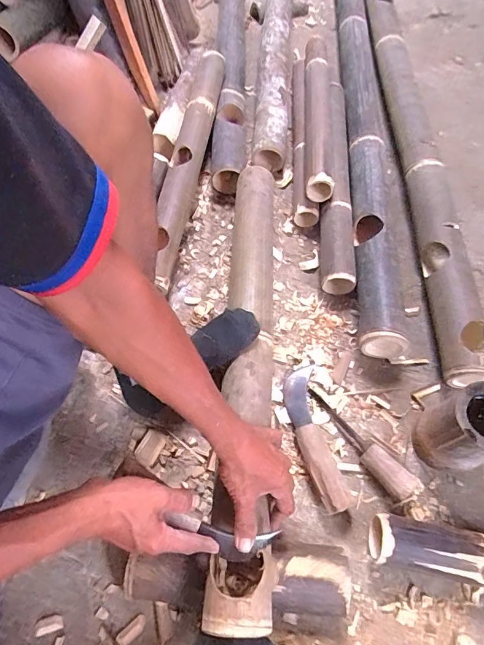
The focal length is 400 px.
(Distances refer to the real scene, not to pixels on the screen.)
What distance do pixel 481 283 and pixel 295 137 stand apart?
1.764 ft

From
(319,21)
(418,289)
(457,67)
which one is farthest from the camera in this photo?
(319,21)

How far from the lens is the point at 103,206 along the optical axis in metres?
0.32

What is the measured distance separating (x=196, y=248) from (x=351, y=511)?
0.55m

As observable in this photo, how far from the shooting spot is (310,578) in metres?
0.50

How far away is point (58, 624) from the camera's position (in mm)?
514

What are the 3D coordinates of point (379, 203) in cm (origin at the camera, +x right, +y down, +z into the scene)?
(27.2, -23.4, 78.8)

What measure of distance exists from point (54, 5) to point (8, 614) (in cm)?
118.8

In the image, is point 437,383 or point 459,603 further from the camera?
point 437,383

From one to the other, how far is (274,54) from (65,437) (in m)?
1.00

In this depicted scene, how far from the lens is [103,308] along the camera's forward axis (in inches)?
13.76

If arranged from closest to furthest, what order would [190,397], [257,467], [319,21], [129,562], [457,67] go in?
[190,397] → [257,467] → [129,562] → [457,67] → [319,21]

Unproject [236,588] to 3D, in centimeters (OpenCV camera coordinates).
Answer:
(-0.7, 32.3, 49.0)

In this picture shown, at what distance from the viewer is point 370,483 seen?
24.11 inches

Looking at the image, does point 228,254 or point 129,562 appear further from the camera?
point 228,254

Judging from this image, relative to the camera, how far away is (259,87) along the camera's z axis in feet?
3.18

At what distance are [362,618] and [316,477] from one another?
0.598ft

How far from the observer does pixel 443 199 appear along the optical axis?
0.77 meters

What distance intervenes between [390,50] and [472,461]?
963 mm

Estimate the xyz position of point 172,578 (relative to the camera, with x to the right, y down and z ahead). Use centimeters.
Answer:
(-8.6, 31.9, 50.1)

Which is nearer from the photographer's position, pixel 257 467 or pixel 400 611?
pixel 257 467

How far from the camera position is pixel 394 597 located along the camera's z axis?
54.7 cm

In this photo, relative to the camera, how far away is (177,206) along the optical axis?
2.621 ft
